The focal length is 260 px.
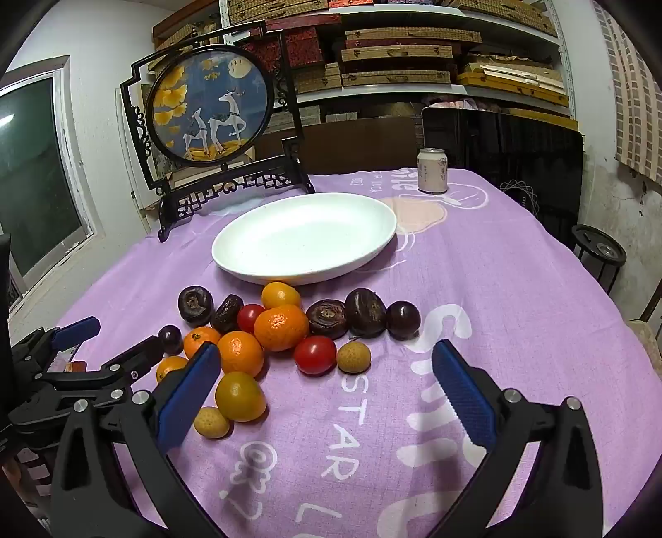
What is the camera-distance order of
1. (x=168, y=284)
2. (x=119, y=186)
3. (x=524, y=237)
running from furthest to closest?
(x=119, y=186) → (x=168, y=284) → (x=524, y=237)

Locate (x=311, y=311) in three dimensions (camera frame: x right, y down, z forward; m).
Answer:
(-0.015, 0.037, 0.223)

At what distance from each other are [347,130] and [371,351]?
117.6 centimetres

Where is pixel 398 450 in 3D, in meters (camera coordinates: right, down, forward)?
(0.044, 0.113, 0.127)

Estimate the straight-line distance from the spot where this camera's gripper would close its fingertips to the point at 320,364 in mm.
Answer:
59

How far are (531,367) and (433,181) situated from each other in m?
0.421

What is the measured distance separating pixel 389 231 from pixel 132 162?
1.545 meters

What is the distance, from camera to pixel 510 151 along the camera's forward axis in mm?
879

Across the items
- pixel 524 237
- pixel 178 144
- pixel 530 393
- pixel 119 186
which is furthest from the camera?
pixel 119 186

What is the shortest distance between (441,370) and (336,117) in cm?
131.8

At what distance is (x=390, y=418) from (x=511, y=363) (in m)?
0.106

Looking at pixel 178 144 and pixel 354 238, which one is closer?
pixel 354 238

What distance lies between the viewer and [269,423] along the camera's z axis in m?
0.156

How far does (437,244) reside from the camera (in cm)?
31.3

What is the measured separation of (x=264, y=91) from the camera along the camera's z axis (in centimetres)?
47.1

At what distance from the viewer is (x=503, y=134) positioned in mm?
848

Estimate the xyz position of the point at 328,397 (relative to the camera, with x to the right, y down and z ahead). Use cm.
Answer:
(0.0, 9.3, 17.0)

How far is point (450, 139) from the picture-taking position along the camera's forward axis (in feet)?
3.097

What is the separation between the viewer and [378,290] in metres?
0.263

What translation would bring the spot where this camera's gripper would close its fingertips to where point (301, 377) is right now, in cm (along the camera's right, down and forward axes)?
(-2.2, 4.9, 6.0)

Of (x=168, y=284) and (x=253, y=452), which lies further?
(x=168, y=284)

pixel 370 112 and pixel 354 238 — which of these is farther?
pixel 370 112

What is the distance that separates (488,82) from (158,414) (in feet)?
4.692

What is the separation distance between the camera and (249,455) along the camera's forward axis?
133 mm

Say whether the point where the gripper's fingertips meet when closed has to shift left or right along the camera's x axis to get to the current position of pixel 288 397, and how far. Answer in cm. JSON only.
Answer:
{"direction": "left", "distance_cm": 3.1}

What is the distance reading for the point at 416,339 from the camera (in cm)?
20.1

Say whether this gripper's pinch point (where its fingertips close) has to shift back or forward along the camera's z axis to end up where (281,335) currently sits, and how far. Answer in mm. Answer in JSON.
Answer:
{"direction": "forward", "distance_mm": 58}
